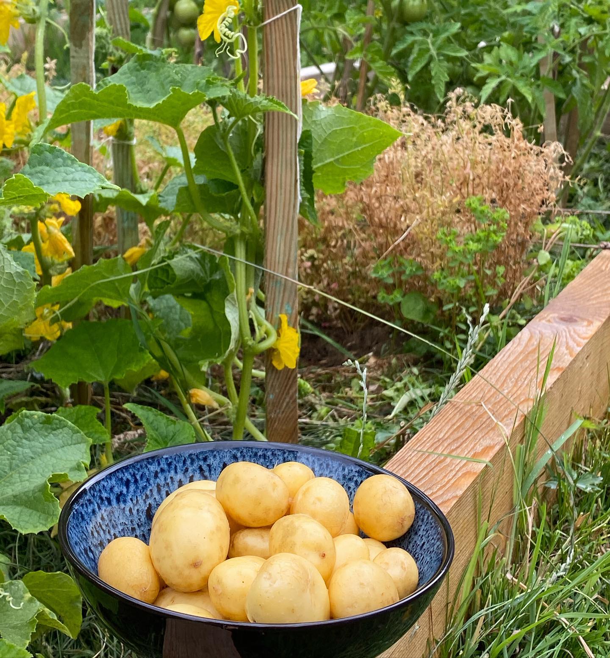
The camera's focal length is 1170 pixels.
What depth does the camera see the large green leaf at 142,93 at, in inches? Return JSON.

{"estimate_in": 40.7}

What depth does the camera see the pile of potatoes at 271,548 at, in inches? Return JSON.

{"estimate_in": 28.3}

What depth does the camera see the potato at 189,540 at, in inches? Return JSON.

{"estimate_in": 27.3}

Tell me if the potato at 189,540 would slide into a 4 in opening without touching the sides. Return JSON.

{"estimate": true}

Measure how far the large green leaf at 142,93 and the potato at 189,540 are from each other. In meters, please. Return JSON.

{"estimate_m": 0.481}

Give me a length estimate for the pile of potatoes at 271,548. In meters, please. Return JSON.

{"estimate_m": 0.188}

